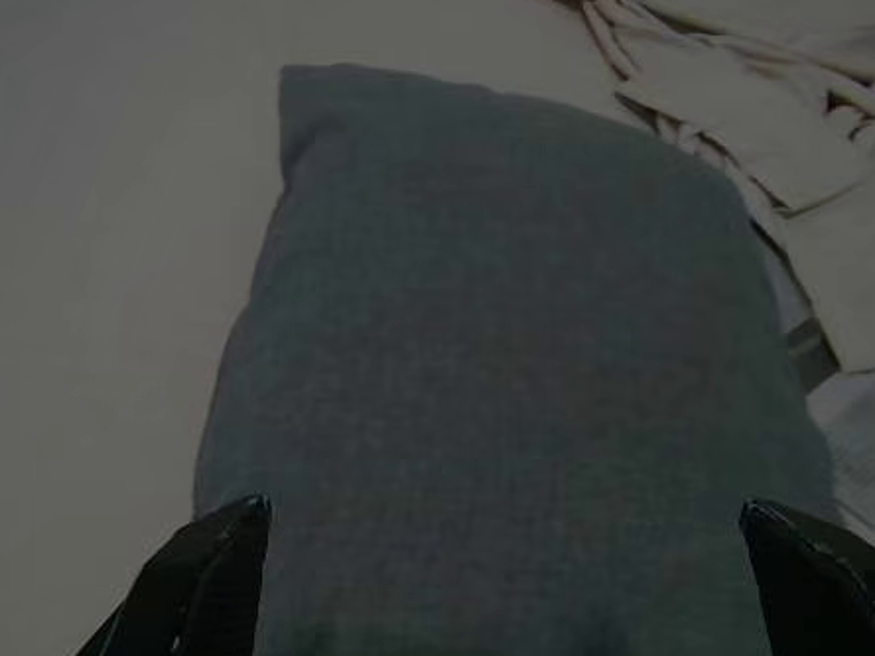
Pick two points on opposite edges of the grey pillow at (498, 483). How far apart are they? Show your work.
Real size ≈ 21.6 cm
Opposite edges: (198, 483), (828, 483)
Size in pixels = 828 - 198 = 630 px
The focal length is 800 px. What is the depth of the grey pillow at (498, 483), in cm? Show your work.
Depth = focal length × real size / size in pixels = 800 × 21.6 / 630 = 27.4 cm
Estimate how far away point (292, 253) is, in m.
0.31
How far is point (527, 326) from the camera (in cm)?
29.1
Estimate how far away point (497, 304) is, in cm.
29.6
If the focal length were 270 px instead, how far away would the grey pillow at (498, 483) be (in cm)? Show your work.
Depth = focal length × real size / size in pixels = 270 × 21.6 / 630 = 9.3 cm
